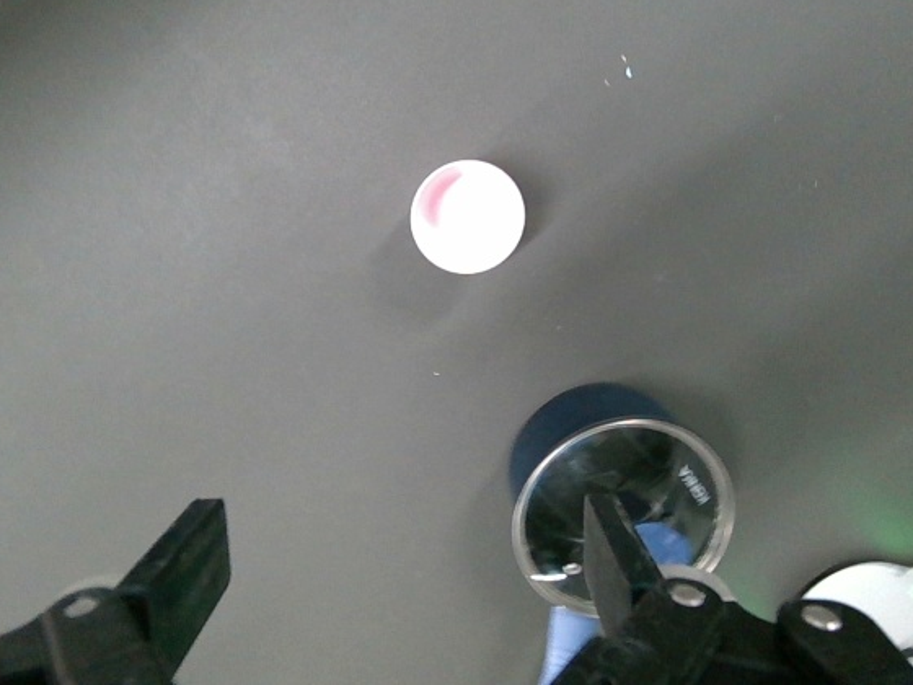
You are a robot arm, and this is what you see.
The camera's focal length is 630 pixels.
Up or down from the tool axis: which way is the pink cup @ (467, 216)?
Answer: up
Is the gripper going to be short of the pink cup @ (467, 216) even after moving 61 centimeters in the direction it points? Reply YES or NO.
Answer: NO
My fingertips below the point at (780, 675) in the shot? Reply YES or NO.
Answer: NO
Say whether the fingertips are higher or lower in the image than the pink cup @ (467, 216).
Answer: lower
